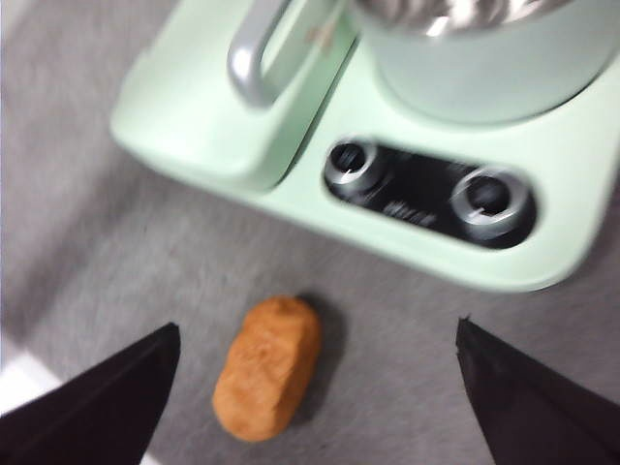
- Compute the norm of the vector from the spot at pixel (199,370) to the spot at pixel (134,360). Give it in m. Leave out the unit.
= 0.261
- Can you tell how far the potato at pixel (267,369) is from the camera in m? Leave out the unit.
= 0.272
